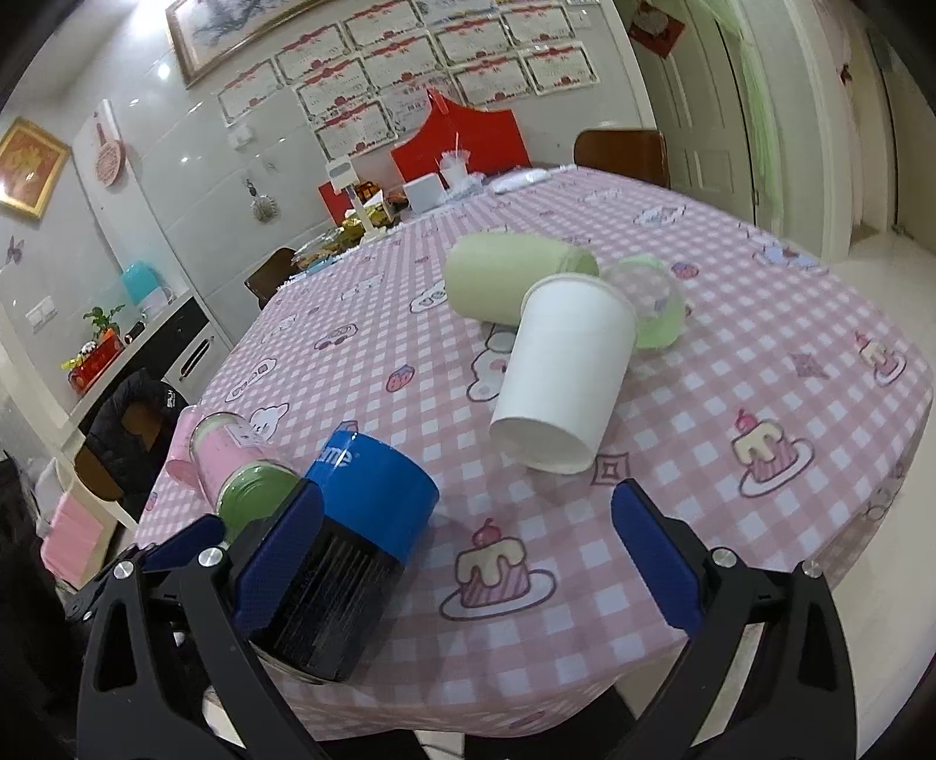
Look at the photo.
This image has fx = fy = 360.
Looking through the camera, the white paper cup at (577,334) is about 16.7cm away.
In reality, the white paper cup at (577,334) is 5.7cm wide.
